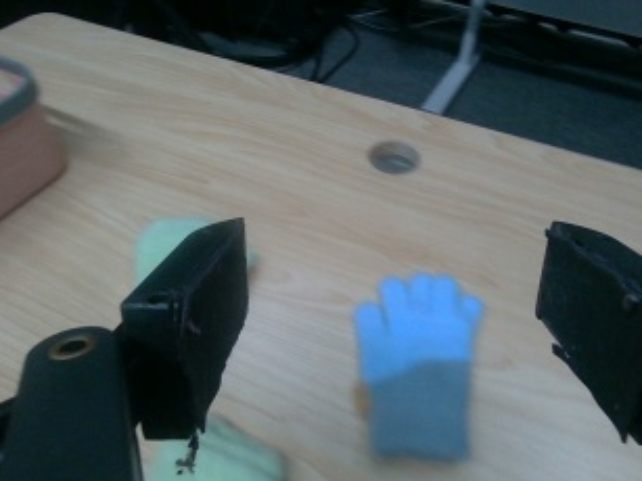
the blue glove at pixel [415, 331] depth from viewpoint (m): 0.305
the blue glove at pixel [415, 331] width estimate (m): 0.069
